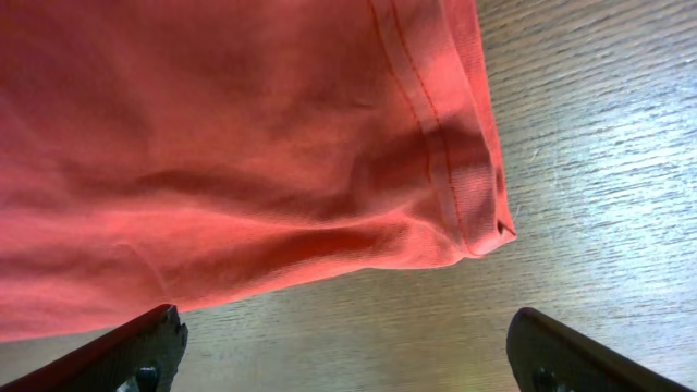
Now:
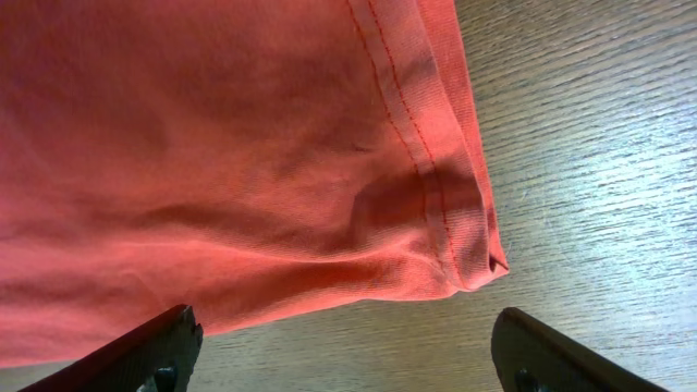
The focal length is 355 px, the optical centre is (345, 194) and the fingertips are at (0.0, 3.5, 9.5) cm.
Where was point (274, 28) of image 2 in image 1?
out of view
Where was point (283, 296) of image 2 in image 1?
[281, 265]
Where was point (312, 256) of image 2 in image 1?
[309, 222]
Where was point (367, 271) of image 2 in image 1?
[368, 238]
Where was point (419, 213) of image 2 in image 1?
[423, 174]
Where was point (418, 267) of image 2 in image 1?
[421, 233]
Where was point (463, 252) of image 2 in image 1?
[469, 213]
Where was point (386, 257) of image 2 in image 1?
[387, 223]
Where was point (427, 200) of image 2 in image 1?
[431, 160]
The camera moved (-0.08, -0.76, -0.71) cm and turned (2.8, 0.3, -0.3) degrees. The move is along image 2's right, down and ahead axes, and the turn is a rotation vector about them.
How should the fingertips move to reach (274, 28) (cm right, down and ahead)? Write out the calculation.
Match in image 1: out of view, so can't triangulate
Estimated depth ~ 11.4 cm
Right of the camera = (x - centre x) * depth / focal length = (274 - 345) * 11.4 / 355 = -2.3 cm
Down from the camera = (y - centre y) * depth / focal length = (28 - 194) * 11.4 / 355 = -5.3 cm
Offset = (right, down, depth) - fingertips = (-2.3, -5.3, 11.4) - (0.0, 3.5, 9.5) = (-2.3, -8.8, 1.9) cm
Between the fingers? no
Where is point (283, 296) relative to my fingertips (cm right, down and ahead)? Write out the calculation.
Match in image 1: (281, 265)
Lens distortion: small
Corrected for the turn = (281, 265) rotated by (-2.8, -0.3, 0.3) degrees = (278, 283)
Parallax in y = 283 - 296 = -13 px
Pixels from centre = 283 - 194 = 89 px
Depth = (focal length * move down - pixels from centre * move ahead) / parallax = (355 * (-0.76) - 89 * (-0.71)) / (-13) = (-269.8 - (-63.19)) / (-13) = -206.61 / (-13) = 15.9 cm
Right of the camera = (x - centre x) * depth / focal length = (283 - 345) * 15.9 / 355 = -2.8 cm
Down from the camera = (y - centre y) * depth / focal length = (296 - 194) * 15.9 / 355 = 4.6 cm
Offset = (right, down, depth) - fingertips = (-2.8, 4.6, 15.9) - (0.0, 3.5, 9.5) = (-2.8, 1.1, 6.4) cm
Between the fingers? no
